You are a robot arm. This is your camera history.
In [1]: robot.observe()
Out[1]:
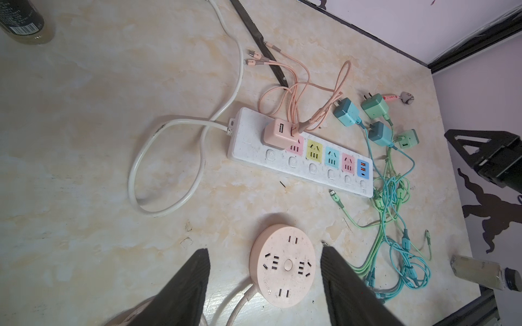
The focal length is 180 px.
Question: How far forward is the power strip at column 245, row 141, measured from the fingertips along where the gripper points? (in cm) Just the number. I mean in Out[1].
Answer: 18.9

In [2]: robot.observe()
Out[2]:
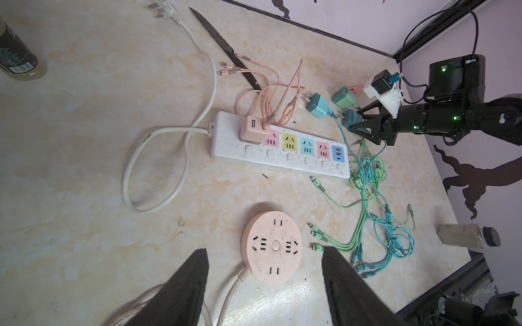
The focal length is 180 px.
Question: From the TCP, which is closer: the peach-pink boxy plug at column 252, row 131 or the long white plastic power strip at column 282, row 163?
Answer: peach-pink boxy plug

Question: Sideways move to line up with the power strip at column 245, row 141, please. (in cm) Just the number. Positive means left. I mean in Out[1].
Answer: 2.6

